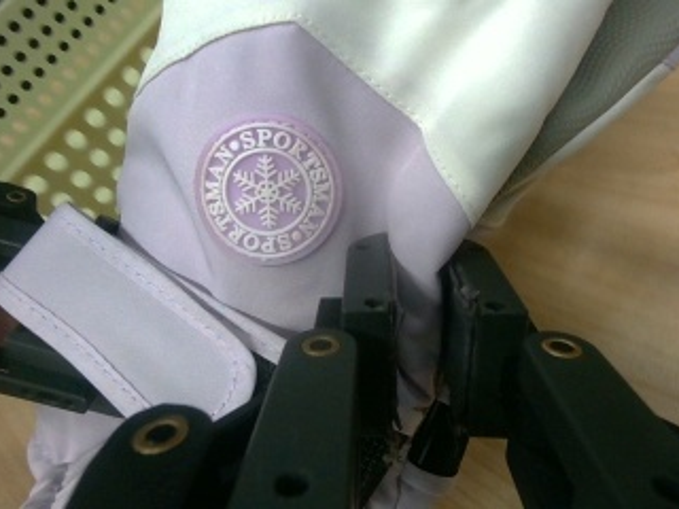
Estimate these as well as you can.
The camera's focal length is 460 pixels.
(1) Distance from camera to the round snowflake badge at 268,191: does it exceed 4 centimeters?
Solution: Yes
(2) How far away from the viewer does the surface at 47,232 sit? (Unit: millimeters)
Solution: Around 124 millimeters.
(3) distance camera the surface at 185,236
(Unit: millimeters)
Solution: The camera is 101 millimeters from the surface at 185,236.
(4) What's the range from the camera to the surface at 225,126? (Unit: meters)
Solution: Maybe 0.09 meters.
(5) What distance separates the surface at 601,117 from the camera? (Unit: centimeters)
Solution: Depth: 9 centimeters.
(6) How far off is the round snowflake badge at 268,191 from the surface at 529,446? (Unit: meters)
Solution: ~0.07 meters
